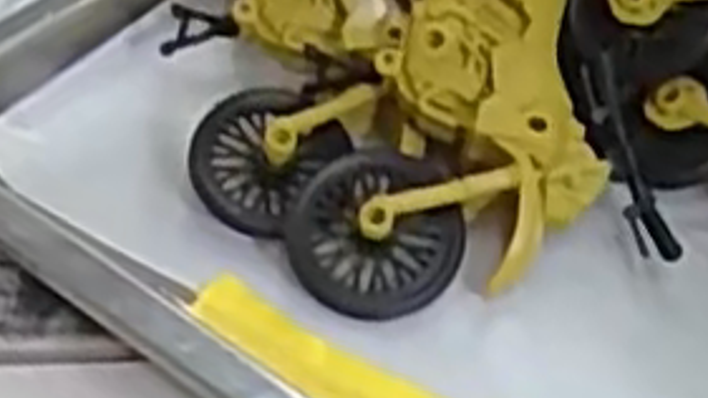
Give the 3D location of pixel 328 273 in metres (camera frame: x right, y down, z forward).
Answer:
(-0.005, 0.016, 0.335)

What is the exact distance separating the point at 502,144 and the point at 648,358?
0.054 meters

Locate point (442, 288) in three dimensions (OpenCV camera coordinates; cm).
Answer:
(1.9, 1.9, 33.4)

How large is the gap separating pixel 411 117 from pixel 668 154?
0.060 m

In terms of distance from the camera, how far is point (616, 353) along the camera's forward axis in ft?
1.069

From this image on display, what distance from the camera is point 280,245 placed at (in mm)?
342

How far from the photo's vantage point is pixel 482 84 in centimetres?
33.8

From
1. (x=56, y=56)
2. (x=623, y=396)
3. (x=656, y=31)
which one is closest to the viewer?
(x=623, y=396)

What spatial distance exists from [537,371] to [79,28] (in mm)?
148

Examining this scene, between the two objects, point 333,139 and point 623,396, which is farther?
point 333,139

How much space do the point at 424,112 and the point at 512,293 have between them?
0.045 meters

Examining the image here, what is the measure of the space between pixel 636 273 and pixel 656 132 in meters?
0.036

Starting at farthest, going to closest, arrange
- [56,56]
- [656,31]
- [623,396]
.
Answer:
[56,56] > [656,31] > [623,396]

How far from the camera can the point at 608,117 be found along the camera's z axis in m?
0.346

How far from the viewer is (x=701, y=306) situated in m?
0.336

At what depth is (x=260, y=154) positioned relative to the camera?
13.82 inches

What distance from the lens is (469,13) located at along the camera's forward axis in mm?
346

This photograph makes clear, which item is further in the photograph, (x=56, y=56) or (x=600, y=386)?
(x=56, y=56)

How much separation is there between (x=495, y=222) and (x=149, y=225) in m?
0.078

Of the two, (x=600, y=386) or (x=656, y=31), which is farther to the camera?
(x=656, y=31)

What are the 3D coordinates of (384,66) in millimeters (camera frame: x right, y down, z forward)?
(7, -29, 343)

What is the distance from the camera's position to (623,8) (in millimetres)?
346

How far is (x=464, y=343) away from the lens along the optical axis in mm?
327
